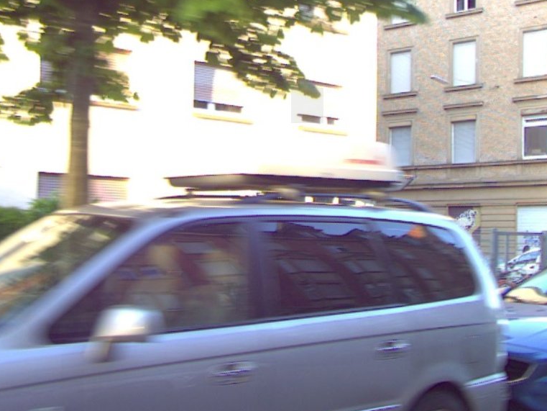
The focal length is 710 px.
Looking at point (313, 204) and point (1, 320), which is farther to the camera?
point (313, 204)

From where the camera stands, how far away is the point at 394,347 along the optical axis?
13.3 ft

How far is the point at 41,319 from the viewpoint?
289cm

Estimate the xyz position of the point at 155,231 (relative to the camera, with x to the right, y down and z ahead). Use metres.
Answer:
(-0.58, 0.12, 3.42)

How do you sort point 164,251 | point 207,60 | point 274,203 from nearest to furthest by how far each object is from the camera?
point 274,203 → point 164,251 → point 207,60

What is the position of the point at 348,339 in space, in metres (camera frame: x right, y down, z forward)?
(0.39, 0.69, 3.87)

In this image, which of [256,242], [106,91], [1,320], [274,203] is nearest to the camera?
[1,320]

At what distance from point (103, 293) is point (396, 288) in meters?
1.84

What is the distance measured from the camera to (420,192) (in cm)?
3585

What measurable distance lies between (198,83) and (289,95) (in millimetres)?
11099

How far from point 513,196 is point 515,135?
2.61 m

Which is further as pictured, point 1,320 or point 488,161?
point 488,161

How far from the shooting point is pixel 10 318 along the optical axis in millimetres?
2835

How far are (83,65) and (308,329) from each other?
2697 mm

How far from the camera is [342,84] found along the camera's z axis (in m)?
20.8

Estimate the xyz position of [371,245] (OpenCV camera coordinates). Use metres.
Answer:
(0.56, 0.23, 4.28)

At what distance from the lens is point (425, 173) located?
3574cm

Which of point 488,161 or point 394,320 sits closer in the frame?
point 394,320

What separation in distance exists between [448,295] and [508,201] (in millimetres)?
30727

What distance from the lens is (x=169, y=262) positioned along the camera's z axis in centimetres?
455

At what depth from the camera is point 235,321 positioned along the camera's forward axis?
348 cm

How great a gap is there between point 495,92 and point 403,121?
172 inches

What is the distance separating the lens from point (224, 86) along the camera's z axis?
18.3 meters
